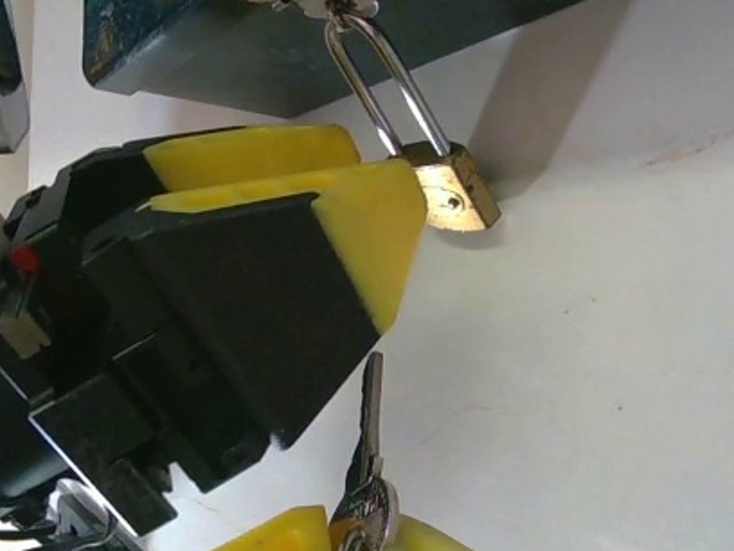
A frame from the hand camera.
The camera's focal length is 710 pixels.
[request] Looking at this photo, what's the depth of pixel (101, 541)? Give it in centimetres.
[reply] 44.2 cm
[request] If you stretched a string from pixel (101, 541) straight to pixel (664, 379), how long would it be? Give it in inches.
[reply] 15.4 in
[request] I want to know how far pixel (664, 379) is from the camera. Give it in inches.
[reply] 6.8 in
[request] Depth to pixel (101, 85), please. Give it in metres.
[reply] 0.249 m
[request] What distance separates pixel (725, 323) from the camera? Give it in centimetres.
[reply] 16.2 cm
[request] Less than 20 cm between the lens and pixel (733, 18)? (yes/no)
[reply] Yes
